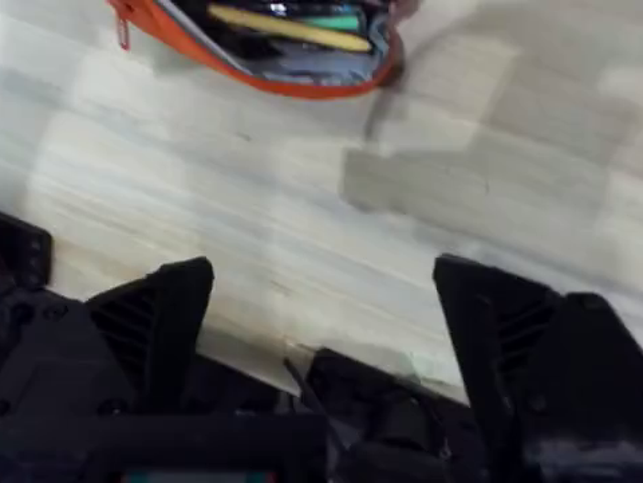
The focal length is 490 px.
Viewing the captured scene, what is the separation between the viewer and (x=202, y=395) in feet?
1.716

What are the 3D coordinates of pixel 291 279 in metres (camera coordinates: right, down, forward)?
(-0.028, 0.036, 0.458)

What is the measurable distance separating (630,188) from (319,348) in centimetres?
29.5

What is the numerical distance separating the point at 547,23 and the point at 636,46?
0.060m

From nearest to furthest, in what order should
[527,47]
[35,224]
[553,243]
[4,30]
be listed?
[527,47] → [553,243] → [4,30] → [35,224]

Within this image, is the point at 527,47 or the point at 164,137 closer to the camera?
the point at 527,47

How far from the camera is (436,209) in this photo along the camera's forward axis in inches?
15.80

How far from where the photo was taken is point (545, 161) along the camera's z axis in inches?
14.48

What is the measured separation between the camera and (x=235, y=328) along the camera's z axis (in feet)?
1.623

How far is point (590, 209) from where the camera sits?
0.373m

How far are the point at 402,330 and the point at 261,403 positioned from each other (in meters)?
0.175

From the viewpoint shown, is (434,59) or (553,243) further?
(553,243)

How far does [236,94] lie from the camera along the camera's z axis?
404 millimetres

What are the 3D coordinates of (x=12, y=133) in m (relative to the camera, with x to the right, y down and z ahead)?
(-0.299, -0.104, 0.470)

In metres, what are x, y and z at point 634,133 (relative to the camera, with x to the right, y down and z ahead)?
(0.222, -0.077, 0.347)

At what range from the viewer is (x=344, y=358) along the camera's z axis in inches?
18.61

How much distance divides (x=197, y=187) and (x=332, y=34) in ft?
0.615

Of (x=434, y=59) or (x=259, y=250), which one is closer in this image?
(x=434, y=59)

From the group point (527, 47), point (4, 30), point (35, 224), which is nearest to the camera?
point (527, 47)

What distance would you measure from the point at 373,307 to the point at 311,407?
0.416 ft

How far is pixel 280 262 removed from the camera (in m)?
0.454

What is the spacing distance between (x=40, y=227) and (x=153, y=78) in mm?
212

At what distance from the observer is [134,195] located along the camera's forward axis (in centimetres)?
46.4
